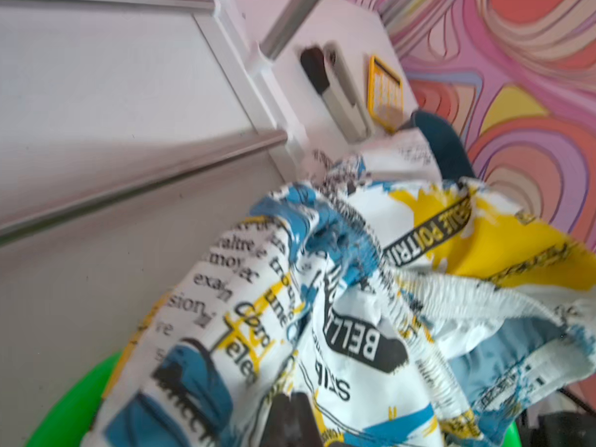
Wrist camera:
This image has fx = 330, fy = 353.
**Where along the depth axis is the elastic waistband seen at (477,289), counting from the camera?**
In camera coordinates, the elastic waistband seen at (477,289) has a depth of 0.242 m.

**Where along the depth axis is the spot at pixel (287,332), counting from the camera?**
In camera coordinates, the spot at pixel (287,332) has a depth of 0.118 m.

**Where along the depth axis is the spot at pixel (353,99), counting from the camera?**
In camera coordinates, the spot at pixel (353,99) has a depth of 0.506 m.

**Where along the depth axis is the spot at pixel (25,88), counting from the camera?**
In camera coordinates, the spot at pixel (25,88) has a depth of 0.245 m.

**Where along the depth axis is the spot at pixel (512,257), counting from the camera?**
In camera coordinates, the spot at pixel (512,257) has a depth of 0.250 m.

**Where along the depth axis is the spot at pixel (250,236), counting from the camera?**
In camera coordinates, the spot at pixel (250,236) has a depth of 0.137 m.

